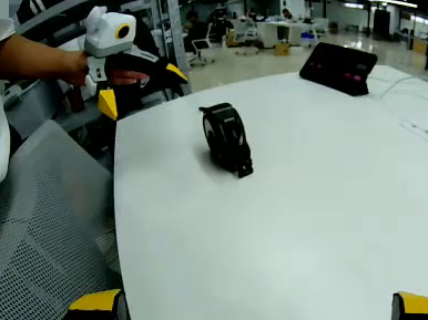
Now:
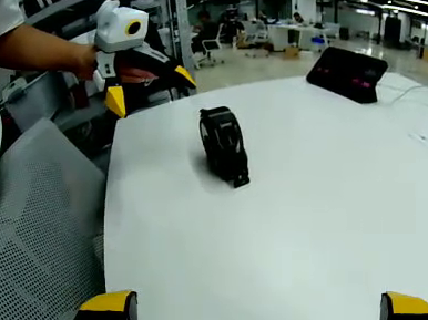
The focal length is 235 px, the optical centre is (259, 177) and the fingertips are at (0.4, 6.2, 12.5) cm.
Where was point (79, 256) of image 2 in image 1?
[88, 253]
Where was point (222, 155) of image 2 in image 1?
[225, 149]
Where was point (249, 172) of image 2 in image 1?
[252, 162]
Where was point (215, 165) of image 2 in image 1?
[219, 158]
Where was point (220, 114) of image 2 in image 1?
[223, 110]
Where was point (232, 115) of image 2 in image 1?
[234, 110]
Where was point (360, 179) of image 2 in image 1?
[357, 167]
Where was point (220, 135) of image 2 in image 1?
[224, 129]
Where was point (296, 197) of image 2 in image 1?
[297, 185]
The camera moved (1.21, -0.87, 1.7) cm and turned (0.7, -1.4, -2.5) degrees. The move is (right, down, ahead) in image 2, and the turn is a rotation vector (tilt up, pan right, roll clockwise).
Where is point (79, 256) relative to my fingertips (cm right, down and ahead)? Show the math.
In image 1: (88, 253)
Lens distortion: too large to triangulate
Estimated depth ≈ 22.1 cm
Right of the camera ≈ -22.9 cm
Down from the camera ≈ 10.0 cm
Offset = (right, down, depth) - fingertips = (-22.9, 10.0, 22.1) - (0.4, 6.2, 12.5) = (-23.3, 3.8, 9.6) cm
Is that point where the fingertips would close? no
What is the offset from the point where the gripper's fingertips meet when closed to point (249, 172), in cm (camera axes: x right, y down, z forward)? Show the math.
In image 1: (252, 162)
Lens distortion: small
Without the rotation = (252, 162) rotated by (-0.7, 1.4, 2.5) degrees = (258, 165)
Shift in x = 258 - 249 = 9 px, too small to triangulate
Estimated depth ≈ 32.5 cm
Right of the camera = (x - centre x) · depth / focal length = (249 - 259) · 32.5 / 235 = -1.4 cm
Down from the camera = (y - centre y) · depth / focal length = (172 - 177) · 32.5 / 235 = -0.7 cm
Offset = (right, down, depth) - fingertips = (-1.4, -0.7, 32.5) - (0.4, 6.2, 12.5) = (-1.8, -6.9, 20.0) cm
Is that point where the fingertips would close? no
